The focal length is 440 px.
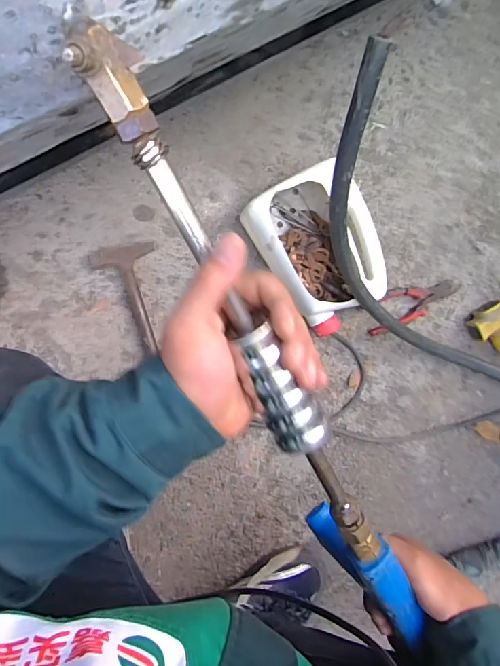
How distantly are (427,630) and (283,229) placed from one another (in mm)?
553

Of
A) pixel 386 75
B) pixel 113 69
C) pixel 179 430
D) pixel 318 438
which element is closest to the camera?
pixel 113 69

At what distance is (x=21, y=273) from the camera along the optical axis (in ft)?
2.250

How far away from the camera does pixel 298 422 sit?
31.5cm

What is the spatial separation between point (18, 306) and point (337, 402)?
53.4 centimetres

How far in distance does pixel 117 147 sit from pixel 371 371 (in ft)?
1.772

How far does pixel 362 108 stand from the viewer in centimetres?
43.7

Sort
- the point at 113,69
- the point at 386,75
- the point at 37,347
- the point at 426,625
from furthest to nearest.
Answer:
1. the point at 386,75
2. the point at 37,347
3. the point at 426,625
4. the point at 113,69

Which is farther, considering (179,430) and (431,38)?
(431,38)

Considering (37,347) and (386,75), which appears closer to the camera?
(37,347)

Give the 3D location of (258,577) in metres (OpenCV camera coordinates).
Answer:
(0.013, 0.378, 0.686)

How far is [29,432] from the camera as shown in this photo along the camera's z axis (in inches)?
10.58

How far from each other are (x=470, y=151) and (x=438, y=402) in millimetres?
440

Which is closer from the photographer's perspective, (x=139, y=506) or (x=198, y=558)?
(x=139, y=506)

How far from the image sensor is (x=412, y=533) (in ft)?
2.531

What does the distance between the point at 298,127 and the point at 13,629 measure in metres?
0.732

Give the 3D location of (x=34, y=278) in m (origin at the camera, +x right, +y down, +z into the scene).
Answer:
(-0.335, -0.084, 0.690)

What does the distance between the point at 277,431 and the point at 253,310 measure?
90 millimetres

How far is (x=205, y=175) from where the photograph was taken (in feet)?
2.377

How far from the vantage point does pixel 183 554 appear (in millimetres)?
714

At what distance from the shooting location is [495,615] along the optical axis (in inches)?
15.80

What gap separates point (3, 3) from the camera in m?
0.197

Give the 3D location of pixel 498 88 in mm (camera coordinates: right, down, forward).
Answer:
(438, -430, 780)
